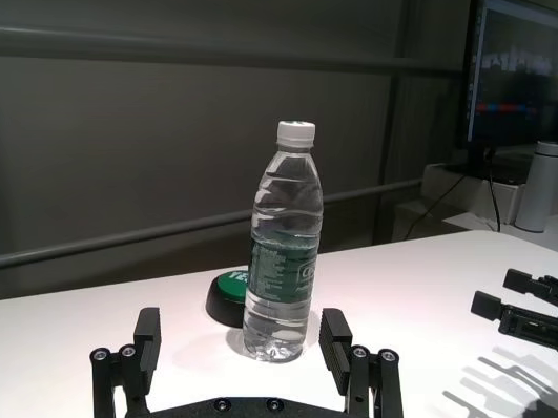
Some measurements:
End to end, the bottle at (285, 244) spans about 22.4 cm.
The bottle at (285, 244) has a depth from the camera of 35.7 cm.
In reality, the bottle at (285, 244) is 6.1 cm wide.
